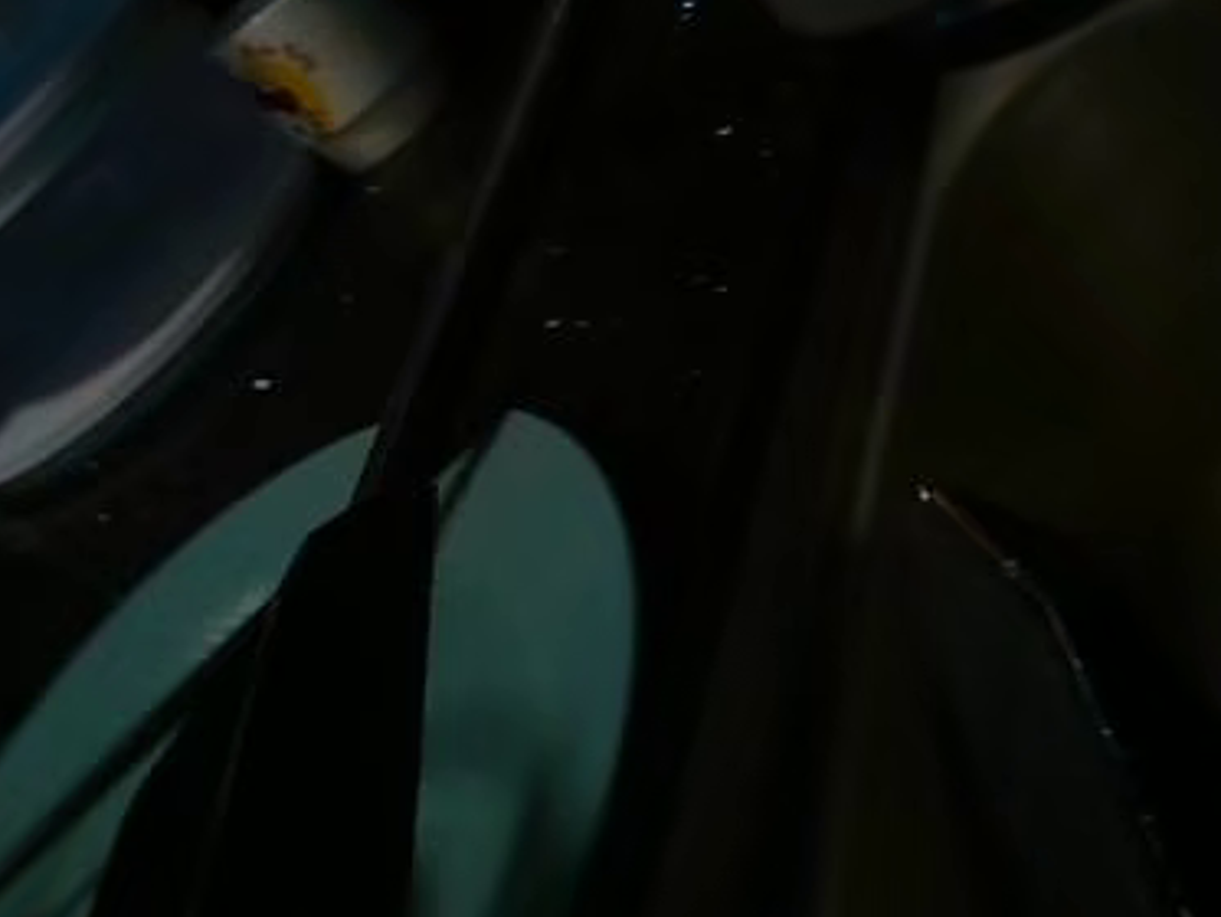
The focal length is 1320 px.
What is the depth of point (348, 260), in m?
0.517
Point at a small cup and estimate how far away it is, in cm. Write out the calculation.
Location: (332, 50)
Endpoints: (273, 112), (400, 4)
Size in pixels = √((400 − 273)² + (112 − 4)²) = 167 px
Physical size ≈ 7.1 cm
Distance from the camera = focal length × physical size ÷ size in pixels = 1320 × 7.1 ÷ 167 = 56.1 cm
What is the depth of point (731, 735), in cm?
24.1
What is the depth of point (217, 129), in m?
0.568
